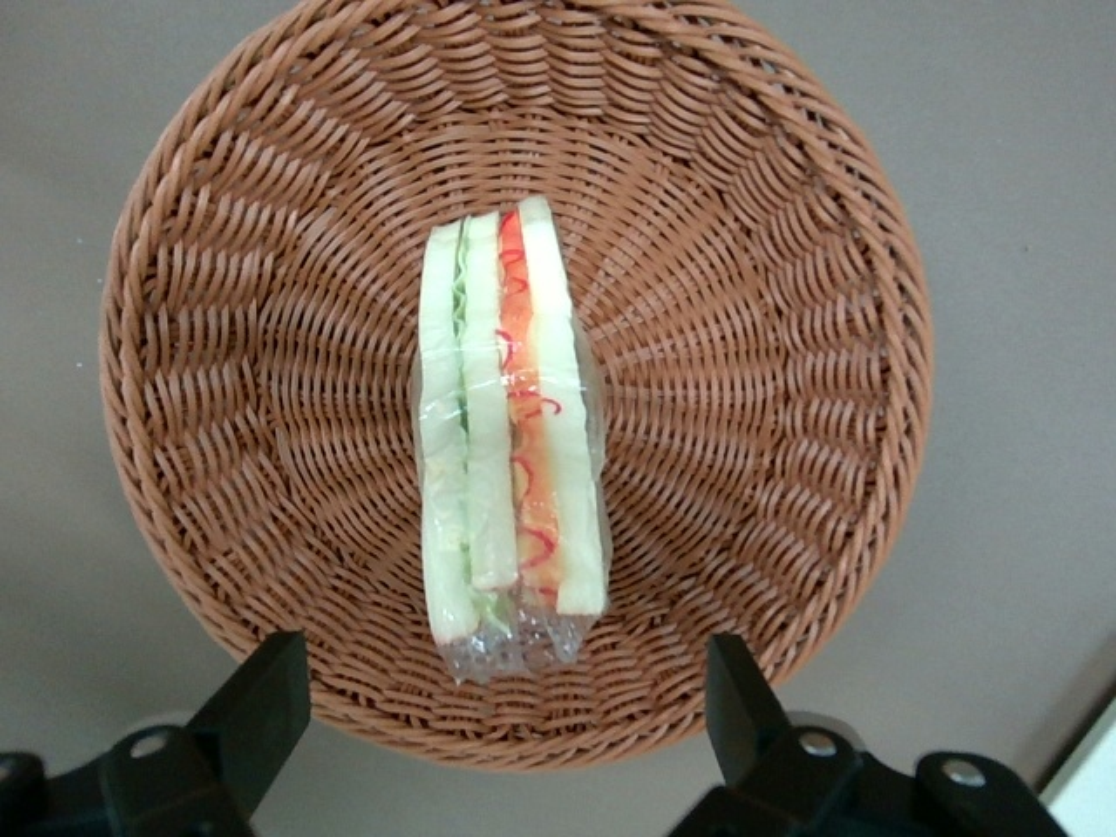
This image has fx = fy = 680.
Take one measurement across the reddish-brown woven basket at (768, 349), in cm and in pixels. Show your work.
Actual size ~ 29.1 cm
Opposite edges: (102, 385), (930, 385)
Size in pixels = 930 - 102 = 828 px
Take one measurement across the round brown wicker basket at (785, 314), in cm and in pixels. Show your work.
Actual size ~ 29.1 cm
Opposite edges: (102, 385), (930, 385)
Size in pixels = 930 - 102 = 828 px
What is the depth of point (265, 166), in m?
0.24
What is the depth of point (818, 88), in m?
0.21
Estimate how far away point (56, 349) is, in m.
0.29
